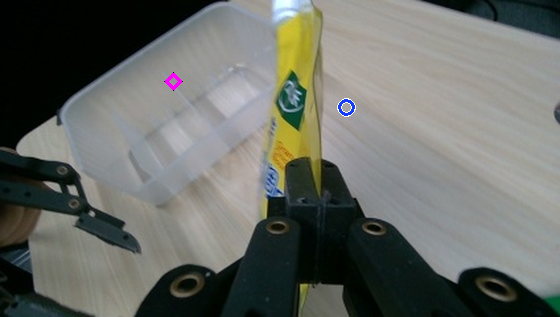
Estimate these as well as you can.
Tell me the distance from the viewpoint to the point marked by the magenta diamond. about 0.38 m
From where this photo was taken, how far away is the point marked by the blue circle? about 0.33 m
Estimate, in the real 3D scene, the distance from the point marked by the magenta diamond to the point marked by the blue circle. about 0.23 m
